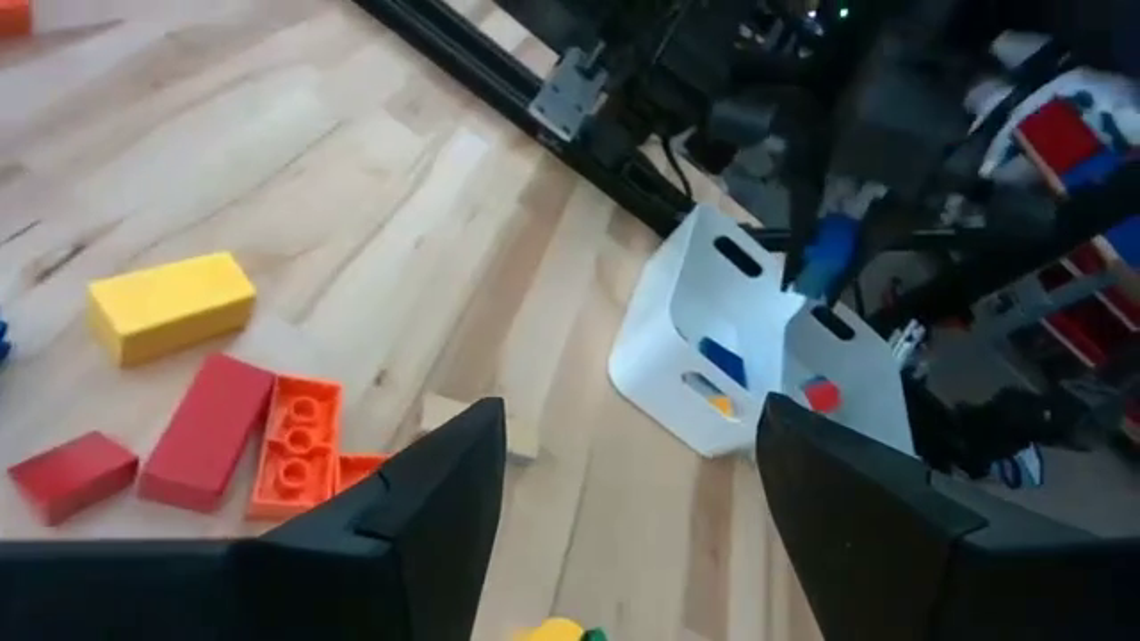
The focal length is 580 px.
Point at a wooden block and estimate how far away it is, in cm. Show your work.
Position in the image: (175, 303)
Edges: (162, 266), (182, 346)
Size in the image = √((182 - 162)² + (346 - 266)²) = 82 px
True size ≈ 3.8 cm
Distance from the camera = focal length × true size / size in the image = 580 × 3.8 / 82 = 26.9 cm
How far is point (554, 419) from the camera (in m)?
0.40
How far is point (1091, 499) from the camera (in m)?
3.10
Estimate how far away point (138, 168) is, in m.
0.32
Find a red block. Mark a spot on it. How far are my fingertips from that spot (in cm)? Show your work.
Where the fingertips would meet: pixel (629, 427), depth ≈ 11.0 cm
Red block: pixel (219, 415), depth ≈ 24.9 cm
Forward = object depth - fingertip depth = 24.9 - 11.0 = 13.9 cm
Right of the fingertips ≈ -16.5 cm
Down from the fingertips ≈ 2.0 cm
Total distance = √(forward² + right² + down²) = √(13.9² + (-16.5)² + 2.0²) = 21.7 cm
